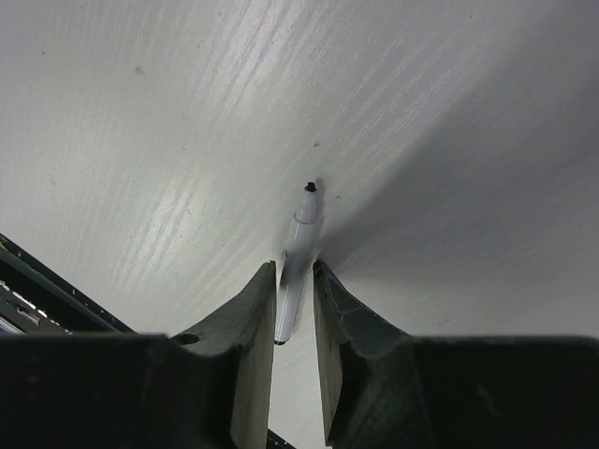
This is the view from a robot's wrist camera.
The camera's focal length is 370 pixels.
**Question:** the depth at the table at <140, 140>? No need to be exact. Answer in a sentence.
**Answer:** In camera coordinates, the table at <140, 140> has a depth of 0.15 m.

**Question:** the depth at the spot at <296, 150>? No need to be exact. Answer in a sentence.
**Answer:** In camera coordinates, the spot at <296, 150> has a depth of 0.13 m.

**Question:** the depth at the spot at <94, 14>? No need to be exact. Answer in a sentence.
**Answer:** In camera coordinates, the spot at <94, 14> has a depth of 0.12 m.

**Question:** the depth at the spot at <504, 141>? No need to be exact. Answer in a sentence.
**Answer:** In camera coordinates, the spot at <504, 141> has a depth of 0.10 m.

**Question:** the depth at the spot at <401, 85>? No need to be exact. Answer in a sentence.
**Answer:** In camera coordinates, the spot at <401, 85> has a depth of 0.11 m.

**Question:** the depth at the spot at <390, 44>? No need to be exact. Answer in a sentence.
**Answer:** In camera coordinates, the spot at <390, 44> has a depth of 0.10 m.

